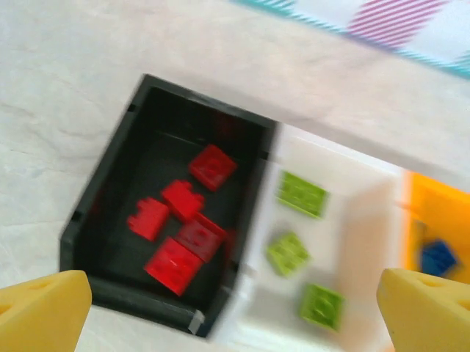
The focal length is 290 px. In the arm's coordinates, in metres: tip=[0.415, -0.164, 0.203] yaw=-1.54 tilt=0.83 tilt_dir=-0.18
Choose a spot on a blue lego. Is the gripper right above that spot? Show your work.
Blue lego: at (438, 259)
Going straight down, the gripper lands at: (188, 285)
Offset right in the image ~ 0.251 m
Offset up in the image ~ 0.020 m
Image right, in the arm's axes = (cos(yaw), sin(yaw)) = (cos(-1.54), sin(-1.54)) = (0.031, -1.000)
Image up, in the arm's axes = (-sin(yaw), cos(yaw)) = (1.000, 0.031)
Move = offset right * image right + offset up * image up = 0.251 * (0.031, -1.000) + 0.020 * (1.000, 0.031) = (0.028, -0.250) m
New position = tip + move = (0.415, -0.164) + (0.028, -0.250) = (0.443, -0.414) m
Distance to move = sqrt(0.028**2 + (-0.250)**2) = 0.252 m
Lined up (within 0.02 m)? 0.252 >= 0.02, so no
